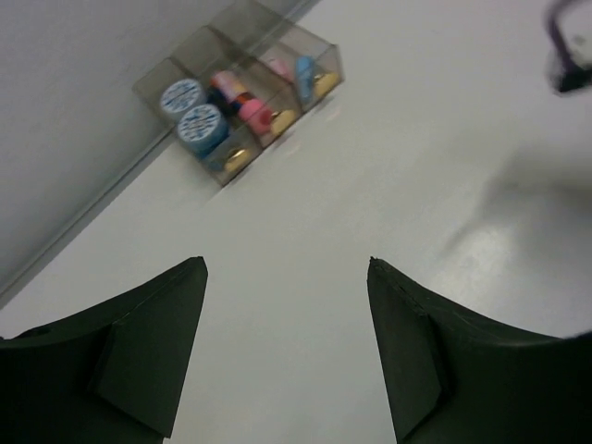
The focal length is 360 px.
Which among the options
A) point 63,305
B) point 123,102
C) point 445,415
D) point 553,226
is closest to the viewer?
point 445,415

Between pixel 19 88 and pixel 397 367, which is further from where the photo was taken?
pixel 19 88

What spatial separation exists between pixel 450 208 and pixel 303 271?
185 mm

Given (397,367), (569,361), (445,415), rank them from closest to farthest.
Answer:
(569,361) < (445,415) < (397,367)

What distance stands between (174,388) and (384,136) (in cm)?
42.5

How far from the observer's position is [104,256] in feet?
1.731

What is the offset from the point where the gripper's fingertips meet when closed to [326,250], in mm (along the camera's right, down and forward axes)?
(39, 15, 286)

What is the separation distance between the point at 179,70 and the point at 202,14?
0.331 feet

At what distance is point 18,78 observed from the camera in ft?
1.525

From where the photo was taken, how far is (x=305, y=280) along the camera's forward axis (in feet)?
1.402

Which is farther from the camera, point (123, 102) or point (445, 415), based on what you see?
point (123, 102)

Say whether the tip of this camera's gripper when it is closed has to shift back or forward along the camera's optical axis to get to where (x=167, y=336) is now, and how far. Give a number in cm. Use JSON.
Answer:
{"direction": "back", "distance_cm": 3.9}

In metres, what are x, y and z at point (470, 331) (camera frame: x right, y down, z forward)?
(0.035, 0.022, 0.073)

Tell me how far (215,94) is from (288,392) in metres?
0.415

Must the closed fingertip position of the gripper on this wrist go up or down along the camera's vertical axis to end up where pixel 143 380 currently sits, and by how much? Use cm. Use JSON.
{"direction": "down", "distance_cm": 2.3}

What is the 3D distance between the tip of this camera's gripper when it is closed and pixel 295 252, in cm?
29.6

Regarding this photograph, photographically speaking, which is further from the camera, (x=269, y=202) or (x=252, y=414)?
(x=269, y=202)

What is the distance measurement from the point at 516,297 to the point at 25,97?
25.39 inches

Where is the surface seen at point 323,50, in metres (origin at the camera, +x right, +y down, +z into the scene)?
(0.034, -0.243, 0.509)

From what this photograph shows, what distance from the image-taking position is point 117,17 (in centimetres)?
50.0

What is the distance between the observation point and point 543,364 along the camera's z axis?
0.045 meters

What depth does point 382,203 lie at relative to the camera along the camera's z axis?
440 millimetres

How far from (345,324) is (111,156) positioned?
0.479 metres

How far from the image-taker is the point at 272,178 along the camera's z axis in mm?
499

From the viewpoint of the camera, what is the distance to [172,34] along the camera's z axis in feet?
1.849

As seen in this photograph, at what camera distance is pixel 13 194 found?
0.539 meters

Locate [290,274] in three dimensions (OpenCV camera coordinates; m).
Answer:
(-0.010, 0.062, 0.436)
